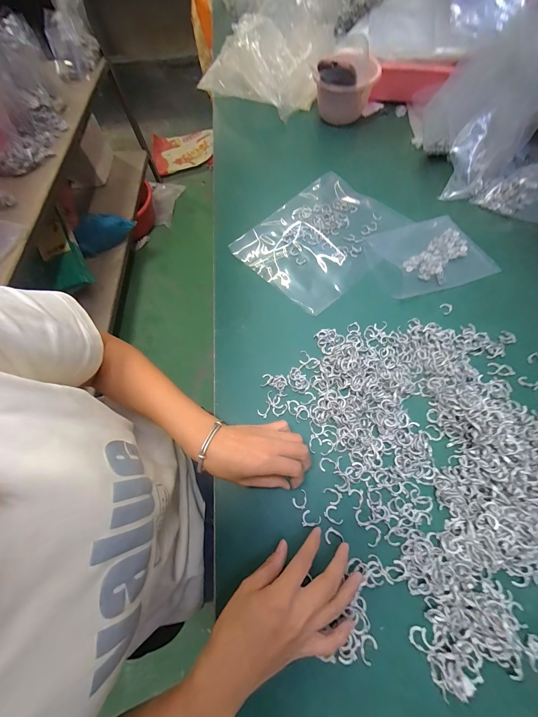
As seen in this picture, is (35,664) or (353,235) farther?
(353,235)

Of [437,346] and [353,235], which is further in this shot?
[353,235]

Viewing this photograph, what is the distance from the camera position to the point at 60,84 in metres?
0.965

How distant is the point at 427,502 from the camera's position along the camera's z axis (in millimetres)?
318

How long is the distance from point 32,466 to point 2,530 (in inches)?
1.34

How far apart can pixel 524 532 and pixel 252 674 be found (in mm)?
298

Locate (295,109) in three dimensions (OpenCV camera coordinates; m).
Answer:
(0.064, -0.610, 0.652)

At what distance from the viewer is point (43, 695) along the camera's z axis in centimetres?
15.1

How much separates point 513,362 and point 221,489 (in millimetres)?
461

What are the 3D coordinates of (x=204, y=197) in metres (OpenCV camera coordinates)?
(-0.390, -0.969, 1.601)

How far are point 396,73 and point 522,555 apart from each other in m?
0.895

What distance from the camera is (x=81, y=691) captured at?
16.5 cm

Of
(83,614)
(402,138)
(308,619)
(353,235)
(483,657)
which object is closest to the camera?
(83,614)

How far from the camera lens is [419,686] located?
255 millimetres

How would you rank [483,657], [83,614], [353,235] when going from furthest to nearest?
1. [353,235]
2. [483,657]
3. [83,614]

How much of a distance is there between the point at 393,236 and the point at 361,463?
0.406m

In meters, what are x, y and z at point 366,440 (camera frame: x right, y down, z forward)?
(0.125, 0.106, 0.343)

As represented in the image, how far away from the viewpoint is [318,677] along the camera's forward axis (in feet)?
0.851

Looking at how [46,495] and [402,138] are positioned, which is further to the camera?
[402,138]

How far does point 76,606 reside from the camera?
0.173 metres

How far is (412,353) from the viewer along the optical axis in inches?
15.58

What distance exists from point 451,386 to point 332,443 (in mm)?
177

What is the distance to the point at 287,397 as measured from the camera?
0.378m
